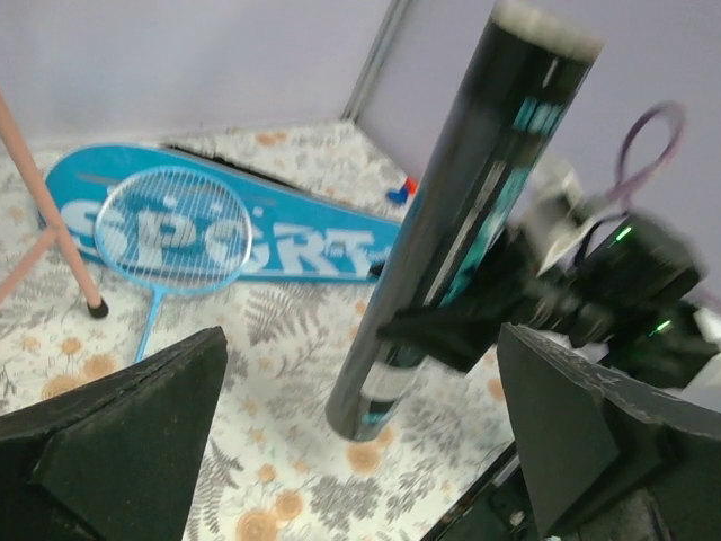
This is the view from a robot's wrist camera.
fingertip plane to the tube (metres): 0.175
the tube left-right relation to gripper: right
